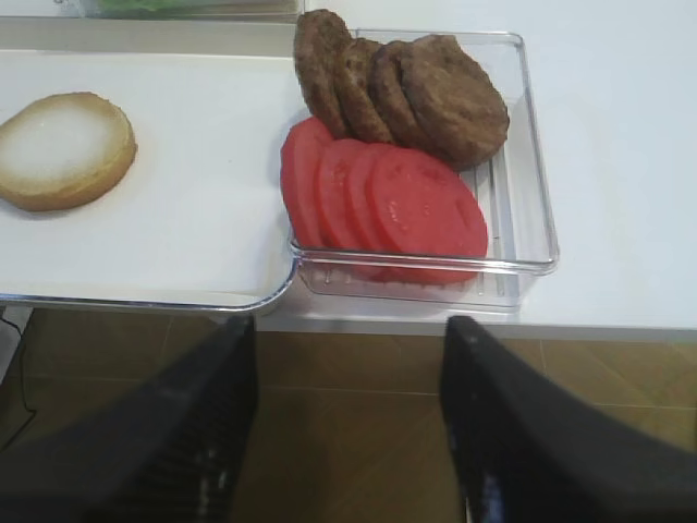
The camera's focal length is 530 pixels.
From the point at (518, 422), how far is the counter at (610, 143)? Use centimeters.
That's roughly 34.3 centimeters.
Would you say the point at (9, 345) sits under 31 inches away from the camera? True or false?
False.
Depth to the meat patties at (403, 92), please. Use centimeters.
Roughly 31.1 centimeters.
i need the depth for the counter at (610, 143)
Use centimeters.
I'd say 36.6 centimeters.
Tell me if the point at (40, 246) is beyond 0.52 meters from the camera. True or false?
False.
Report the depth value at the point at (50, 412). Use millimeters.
About 1103 millimeters from the camera.
